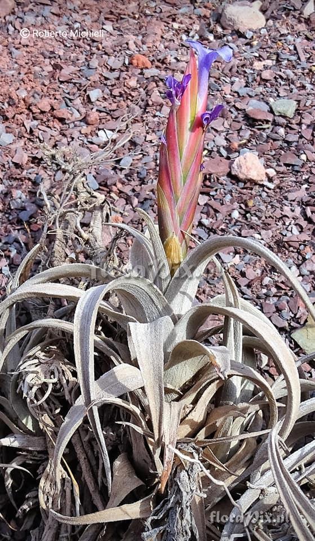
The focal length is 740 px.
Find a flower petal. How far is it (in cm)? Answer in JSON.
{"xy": [207, 66], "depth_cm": 37.8}
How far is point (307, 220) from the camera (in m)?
0.558
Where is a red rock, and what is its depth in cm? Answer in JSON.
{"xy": [248, 168], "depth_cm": 58.1}
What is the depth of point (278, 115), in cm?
62.7
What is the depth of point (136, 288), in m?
0.384
